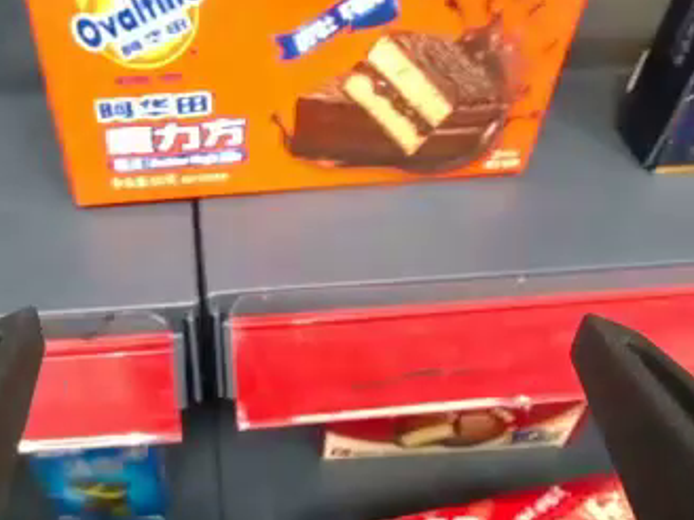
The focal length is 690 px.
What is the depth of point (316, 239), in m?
0.257
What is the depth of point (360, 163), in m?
0.269
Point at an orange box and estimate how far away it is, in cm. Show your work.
Location: (288, 81)
Opposite edges: (47, 89), (553, 89)
Size in the image = 553 - 47 = 506 px
Real size: about 17.8 cm
Distance from the camera = focal length * real size / size in the image = 690 * 17.8 / 506 = 24.3 cm
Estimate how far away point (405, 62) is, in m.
0.238
